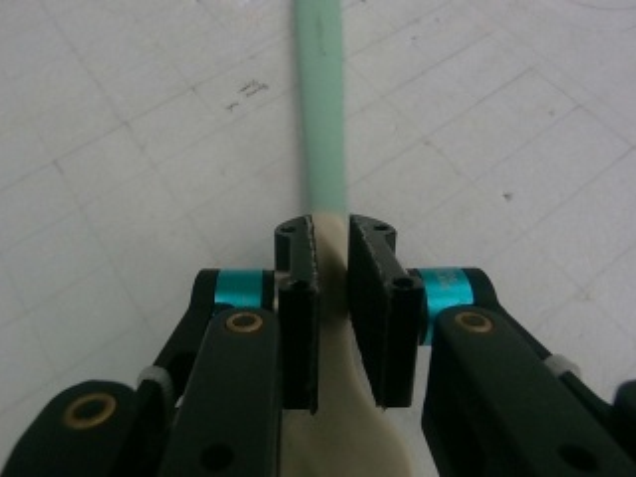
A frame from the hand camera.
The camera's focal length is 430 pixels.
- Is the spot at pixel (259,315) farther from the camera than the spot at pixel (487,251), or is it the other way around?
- The spot at pixel (487,251)
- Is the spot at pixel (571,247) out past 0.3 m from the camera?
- No
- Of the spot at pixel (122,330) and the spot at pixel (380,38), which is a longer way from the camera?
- The spot at pixel (380,38)
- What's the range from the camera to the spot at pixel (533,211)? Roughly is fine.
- 0.13 m
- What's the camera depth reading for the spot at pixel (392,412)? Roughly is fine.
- 0.09 m
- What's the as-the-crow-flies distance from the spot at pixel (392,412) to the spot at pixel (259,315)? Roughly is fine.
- 0.04 m
